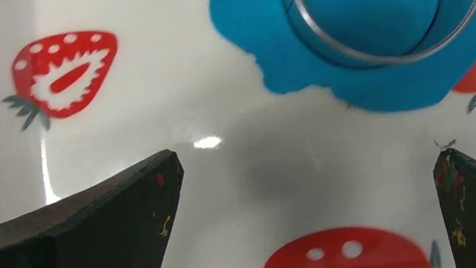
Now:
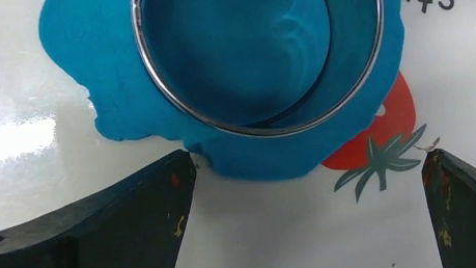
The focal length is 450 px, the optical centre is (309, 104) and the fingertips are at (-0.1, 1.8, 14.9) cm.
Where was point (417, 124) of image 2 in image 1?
out of view
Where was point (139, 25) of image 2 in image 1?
out of view
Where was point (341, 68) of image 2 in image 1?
[452, 3]
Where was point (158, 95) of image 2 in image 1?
[306, 50]
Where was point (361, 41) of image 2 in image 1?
out of view
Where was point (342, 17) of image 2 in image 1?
out of view
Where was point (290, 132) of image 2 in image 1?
[420, 56]
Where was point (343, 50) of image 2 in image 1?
out of view
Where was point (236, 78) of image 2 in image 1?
[367, 26]
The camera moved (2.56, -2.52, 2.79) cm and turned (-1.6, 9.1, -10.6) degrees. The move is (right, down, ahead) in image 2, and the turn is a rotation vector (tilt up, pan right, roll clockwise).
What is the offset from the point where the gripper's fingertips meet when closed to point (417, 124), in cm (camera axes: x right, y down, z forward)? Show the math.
In image 1: out of view, so can't triangulate
Depth by eye ≈ 17.9 cm
Right of the camera = (x - centre x) × depth / focal length = (417 - 309) × 17.9 / 450 = 4.3 cm
Down from the camera = (y - centre y) × depth / focal length = (124 - 104) × 17.9 / 450 = 0.8 cm
From the fingertips = (right, down, depth) - fingertips = (4.3, 0.8, 17.9) - (-0.1, 1.8, 14.9) = (4.4, -1.0, 3.0) cm
Between the fingers? no
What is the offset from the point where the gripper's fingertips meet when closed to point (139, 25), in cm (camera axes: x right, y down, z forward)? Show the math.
In image 1: out of view, so can't triangulate
Depth by eye ≈ 13.6 cm
Right of the camera = (x - centre x) × depth / focal length = (139 - 309) × 13.6 / 450 = -5.1 cm
Down from the camera = (y - centre y) × depth / focal length = (25 - 104) × 13.6 / 450 = -2.4 cm
From the fingertips = (right, down, depth) - fingertips = (-5.1, -2.4, 13.6) - (-0.1, 1.8, 14.9) = (-5.0, -4.2, -1.3) cm
Between the fingers? no
